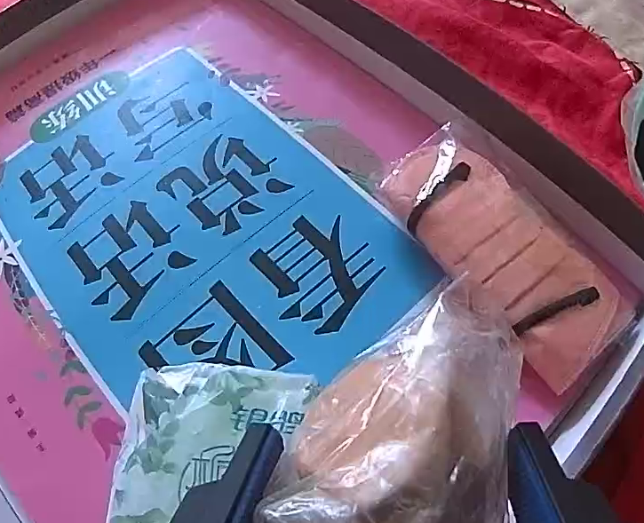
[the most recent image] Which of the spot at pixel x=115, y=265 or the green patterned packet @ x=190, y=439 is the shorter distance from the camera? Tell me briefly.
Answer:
It looks like the green patterned packet @ x=190, y=439 is nearer.
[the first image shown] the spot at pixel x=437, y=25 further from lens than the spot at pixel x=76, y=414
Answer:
Yes
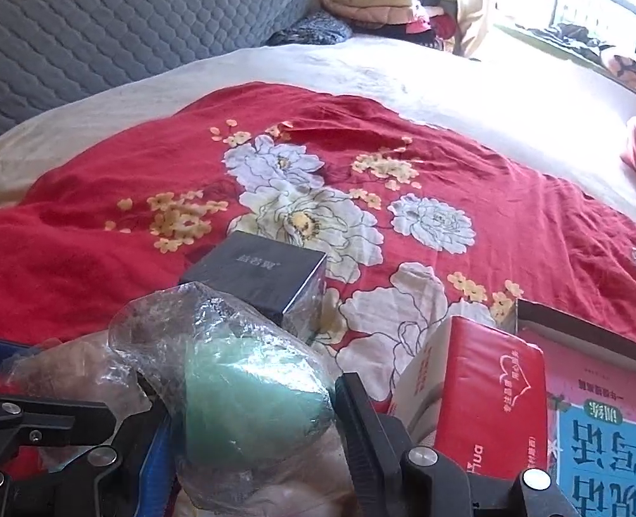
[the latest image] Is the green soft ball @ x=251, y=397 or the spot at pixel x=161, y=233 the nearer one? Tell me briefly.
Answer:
the green soft ball @ x=251, y=397
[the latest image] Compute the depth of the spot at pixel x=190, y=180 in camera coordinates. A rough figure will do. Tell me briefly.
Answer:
The spot at pixel x=190, y=180 sits about 440 mm away.
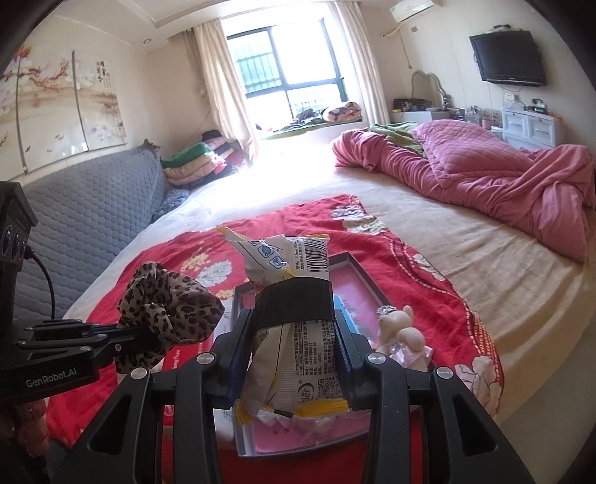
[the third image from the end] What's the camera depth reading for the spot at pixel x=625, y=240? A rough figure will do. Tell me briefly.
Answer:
About 176 mm from the camera.
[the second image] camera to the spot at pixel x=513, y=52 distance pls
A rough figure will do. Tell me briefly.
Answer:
2244 mm from the camera.
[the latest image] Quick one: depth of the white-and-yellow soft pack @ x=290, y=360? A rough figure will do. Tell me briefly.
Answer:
It's 88 mm away.
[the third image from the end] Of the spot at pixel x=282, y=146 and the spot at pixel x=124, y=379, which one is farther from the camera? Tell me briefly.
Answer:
My answer is the spot at pixel x=282, y=146.
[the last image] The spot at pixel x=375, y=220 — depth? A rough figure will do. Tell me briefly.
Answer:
It's 582 mm away.
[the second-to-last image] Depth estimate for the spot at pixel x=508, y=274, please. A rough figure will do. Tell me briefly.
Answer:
Somewhere near 380 mm.
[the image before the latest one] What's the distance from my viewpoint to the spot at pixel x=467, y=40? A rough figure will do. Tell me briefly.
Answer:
Approximately 2117 mm.
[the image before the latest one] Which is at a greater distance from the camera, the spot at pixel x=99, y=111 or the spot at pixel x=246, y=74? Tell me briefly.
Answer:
The spot at pixel x=246, y=74 is further.
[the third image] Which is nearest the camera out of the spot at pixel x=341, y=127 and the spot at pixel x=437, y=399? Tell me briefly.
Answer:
Looks like the spot at pixel x=437, y=399.
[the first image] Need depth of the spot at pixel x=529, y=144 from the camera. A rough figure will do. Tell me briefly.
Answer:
Depth: 189 mm.
